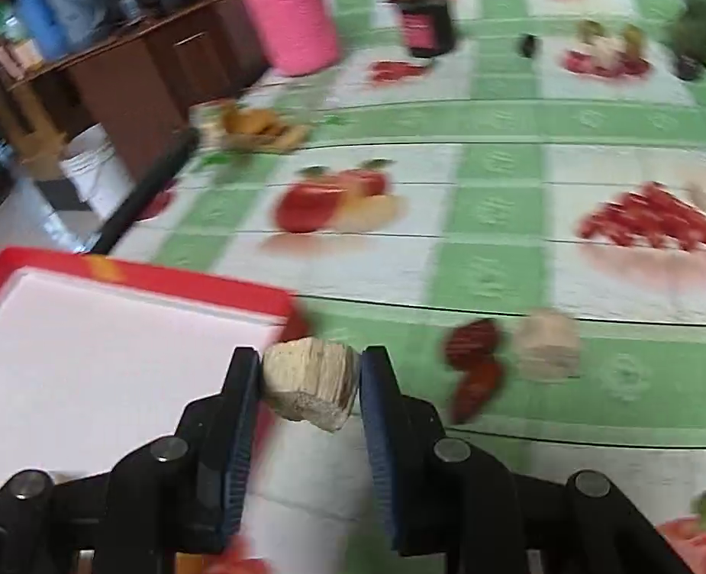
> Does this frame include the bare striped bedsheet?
no
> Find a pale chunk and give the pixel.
(x=545, y=345)
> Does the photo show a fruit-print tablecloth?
yes
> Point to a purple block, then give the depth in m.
no purple block in view
